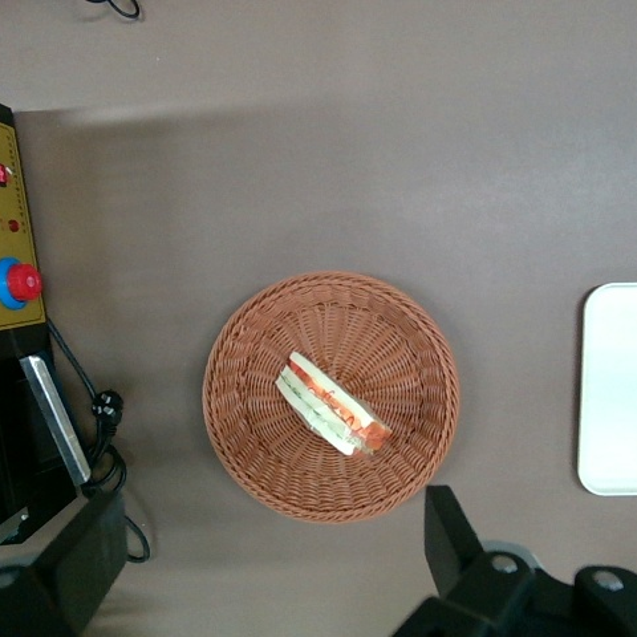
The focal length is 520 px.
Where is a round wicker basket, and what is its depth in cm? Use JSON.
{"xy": [247, 438], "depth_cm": 62.8}
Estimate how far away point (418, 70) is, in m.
0.60
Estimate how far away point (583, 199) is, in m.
0.61
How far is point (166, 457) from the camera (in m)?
0.66
